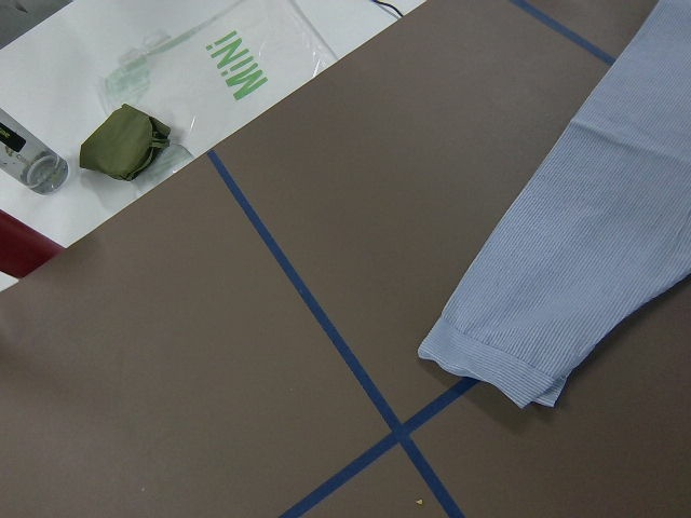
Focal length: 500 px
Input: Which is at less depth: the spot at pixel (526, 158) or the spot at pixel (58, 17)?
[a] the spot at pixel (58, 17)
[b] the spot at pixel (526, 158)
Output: b
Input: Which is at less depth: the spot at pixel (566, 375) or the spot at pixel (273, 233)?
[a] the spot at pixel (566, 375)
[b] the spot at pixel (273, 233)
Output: a
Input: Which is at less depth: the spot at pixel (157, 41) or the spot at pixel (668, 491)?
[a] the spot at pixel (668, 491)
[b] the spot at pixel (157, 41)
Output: a
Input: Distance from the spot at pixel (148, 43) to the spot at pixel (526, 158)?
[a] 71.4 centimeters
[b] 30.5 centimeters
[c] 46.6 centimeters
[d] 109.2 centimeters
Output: a
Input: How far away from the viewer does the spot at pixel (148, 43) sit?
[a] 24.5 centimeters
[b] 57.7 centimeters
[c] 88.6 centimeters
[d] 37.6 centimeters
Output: c
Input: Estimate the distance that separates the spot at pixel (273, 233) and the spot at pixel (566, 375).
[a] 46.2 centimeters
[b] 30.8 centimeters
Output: b
